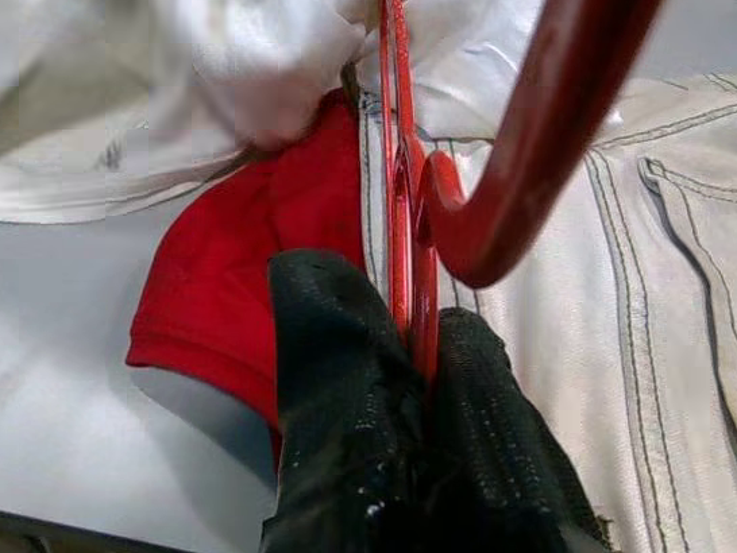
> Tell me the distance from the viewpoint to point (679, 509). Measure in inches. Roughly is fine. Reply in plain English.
Judging by eye, point (679, 509) is 6 inches from the camera.
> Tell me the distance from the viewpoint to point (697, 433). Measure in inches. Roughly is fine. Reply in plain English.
Judging by eye, point (697, 433) is 6 inches from the camera.
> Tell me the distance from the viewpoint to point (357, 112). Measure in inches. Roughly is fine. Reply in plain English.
Judging by eye, point (357, 112) is 10 inches from the camera.
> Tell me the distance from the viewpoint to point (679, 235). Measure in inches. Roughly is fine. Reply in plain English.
Judging by eye, point (679, 235) is 8 inches from the camera.
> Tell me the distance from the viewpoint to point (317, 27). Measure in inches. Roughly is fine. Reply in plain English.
Judging by eye, point (317, 27) is 9 inches from the camera.
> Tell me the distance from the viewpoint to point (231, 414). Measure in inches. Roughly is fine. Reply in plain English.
Judging by eye, point (231, 414) is 8 inches from the camera.
